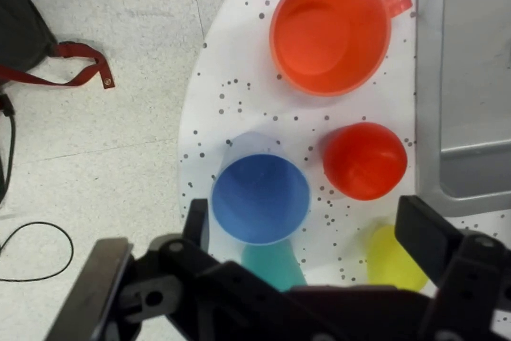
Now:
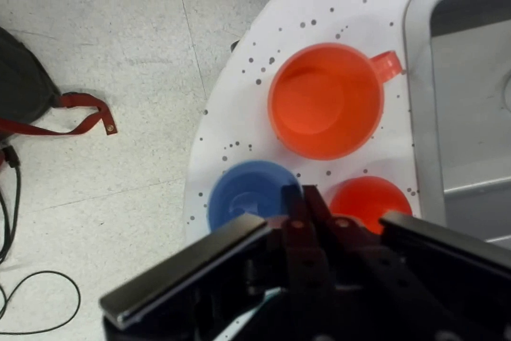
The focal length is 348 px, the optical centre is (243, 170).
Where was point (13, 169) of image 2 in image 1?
[8, 118]
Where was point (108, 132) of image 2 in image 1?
[105, 86]
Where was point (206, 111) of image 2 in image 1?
[205, 45]
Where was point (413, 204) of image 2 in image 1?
[409, 153]
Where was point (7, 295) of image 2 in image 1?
[1, 243]
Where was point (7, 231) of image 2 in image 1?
[1, 180]
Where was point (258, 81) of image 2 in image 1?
[261, 15]
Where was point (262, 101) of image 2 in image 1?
[263, 37]
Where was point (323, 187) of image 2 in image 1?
[321, 131]
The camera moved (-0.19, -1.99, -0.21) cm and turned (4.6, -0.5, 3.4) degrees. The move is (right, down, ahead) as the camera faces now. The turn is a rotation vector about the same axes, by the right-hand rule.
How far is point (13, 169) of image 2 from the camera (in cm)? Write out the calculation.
Match in image 1: (8, 118)
Lens distortion: small
Corrected for the turn = (8, 118) rotated by (-4.6, 0.5, -3.4) degrees = (12, 160)
Disparity in y = 160 - 169 = -9 px, too small to triangulate
Estimated depth: about 80.0 cm
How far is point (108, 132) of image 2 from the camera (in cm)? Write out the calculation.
Match in image 1: (105, 86)
Lens distortion: small
Corrected for the turn = (105, 86) rotated by (-4.6, 0.5, -3.4) degrees = (107, 123)
Disparity in y = 123 - 132 = -9 px, too small to triangulate
Estimated depth: about 78.2 cm
